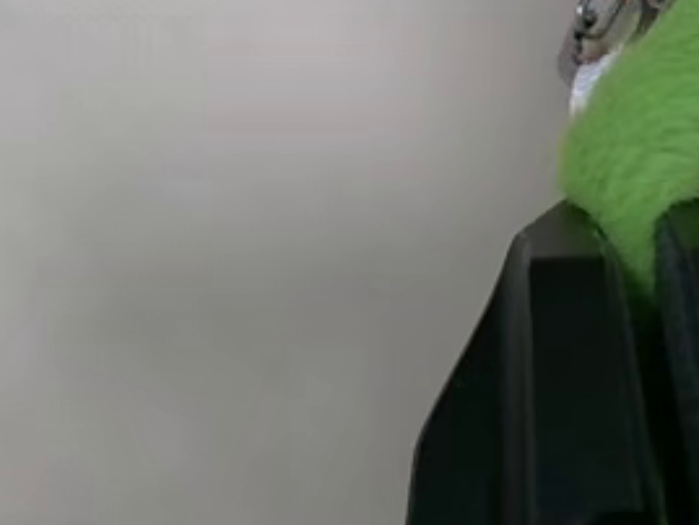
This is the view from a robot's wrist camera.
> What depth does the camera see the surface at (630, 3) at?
11.1 cm.
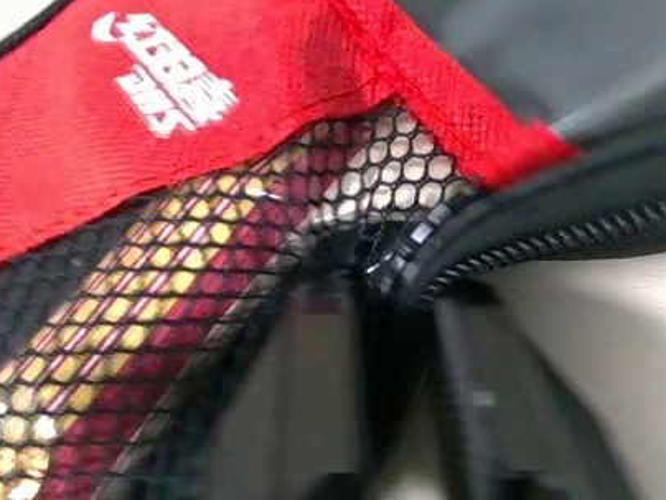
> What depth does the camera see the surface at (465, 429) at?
6.7 cm.
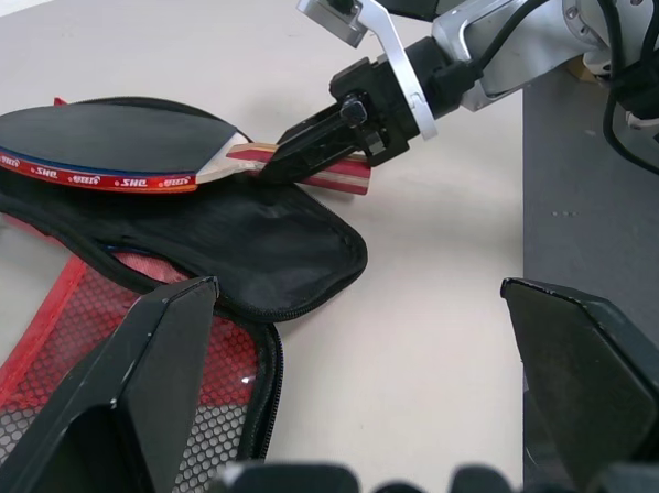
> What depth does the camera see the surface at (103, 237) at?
22.4 cm.
